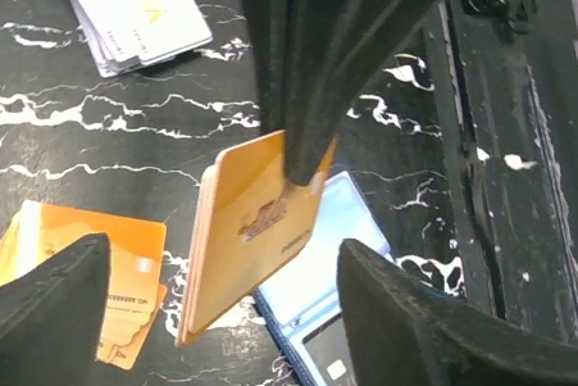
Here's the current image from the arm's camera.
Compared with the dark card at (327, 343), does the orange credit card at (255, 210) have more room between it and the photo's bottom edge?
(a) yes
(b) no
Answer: a
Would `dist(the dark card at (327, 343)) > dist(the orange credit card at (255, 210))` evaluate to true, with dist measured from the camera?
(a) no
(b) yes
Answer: b
